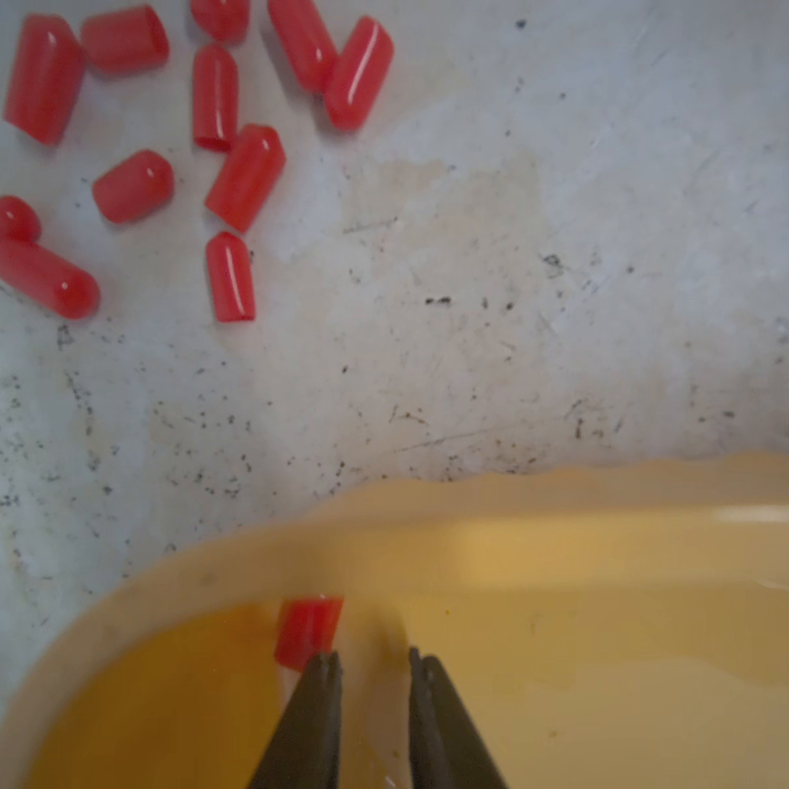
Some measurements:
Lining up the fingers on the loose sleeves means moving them 0.023 metres left and 0.087 metres up.
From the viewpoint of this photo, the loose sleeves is 0.091 metres away.
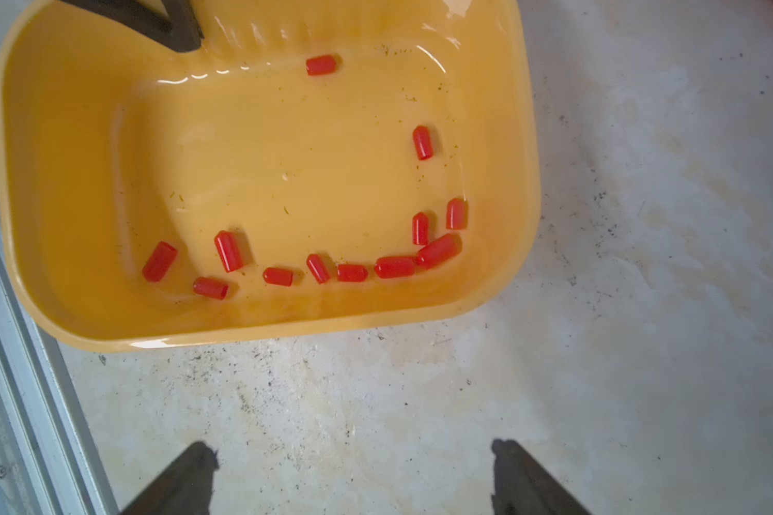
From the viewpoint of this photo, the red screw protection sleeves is 0.217 metres away.
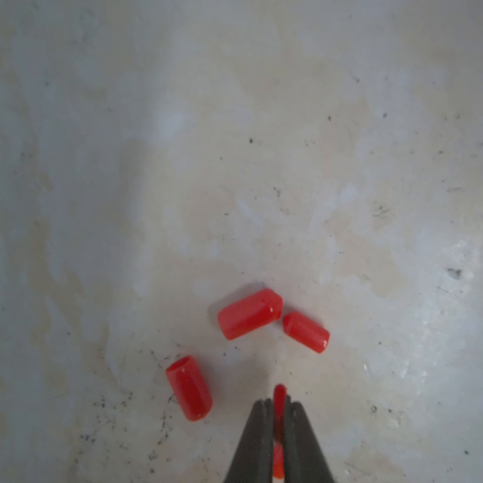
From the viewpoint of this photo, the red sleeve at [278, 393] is 0.104 metres away.
